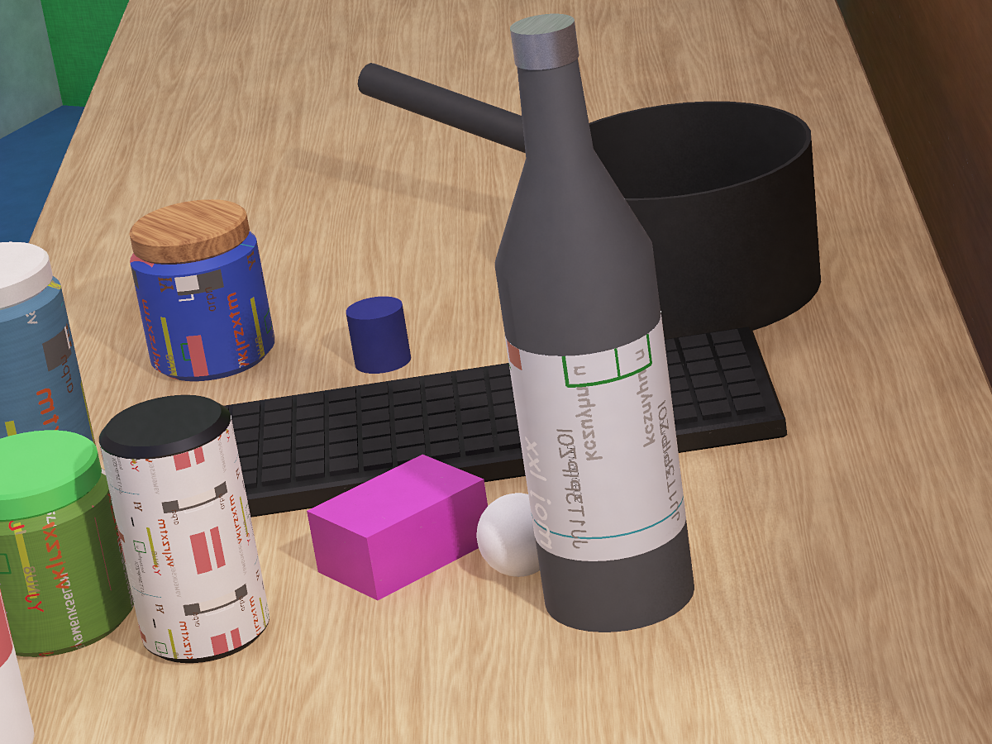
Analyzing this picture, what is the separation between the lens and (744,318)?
1.67 m

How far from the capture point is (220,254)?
1689 millimetres

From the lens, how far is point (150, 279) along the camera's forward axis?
169.3cm

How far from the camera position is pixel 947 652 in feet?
4.28

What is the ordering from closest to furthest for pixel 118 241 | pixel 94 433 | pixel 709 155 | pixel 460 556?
pixel 460 556 → pixel 94 433 → pixel 709 155 → pixel 118 241

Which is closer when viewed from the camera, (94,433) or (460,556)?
(460,556)

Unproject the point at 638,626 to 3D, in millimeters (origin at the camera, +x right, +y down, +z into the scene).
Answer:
(70, 125, 1363)

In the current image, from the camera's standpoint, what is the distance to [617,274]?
1293 millimetres

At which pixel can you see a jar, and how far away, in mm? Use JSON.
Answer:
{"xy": [201, 290], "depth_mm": 1688}

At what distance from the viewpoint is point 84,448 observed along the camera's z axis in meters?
1.42

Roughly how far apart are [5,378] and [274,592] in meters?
0.20

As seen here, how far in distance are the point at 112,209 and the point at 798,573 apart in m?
0.80

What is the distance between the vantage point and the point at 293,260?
188.6 cm

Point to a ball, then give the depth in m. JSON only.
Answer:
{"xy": [508, 536], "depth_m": 1.405}

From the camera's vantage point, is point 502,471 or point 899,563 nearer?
point 899,563

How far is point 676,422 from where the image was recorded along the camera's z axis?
1.54 metres

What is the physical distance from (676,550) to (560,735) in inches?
5.04

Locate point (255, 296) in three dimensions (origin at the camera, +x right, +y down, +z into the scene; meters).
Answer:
(-0.148, -0.047, 1.713)

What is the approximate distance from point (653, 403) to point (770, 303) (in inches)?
14.21
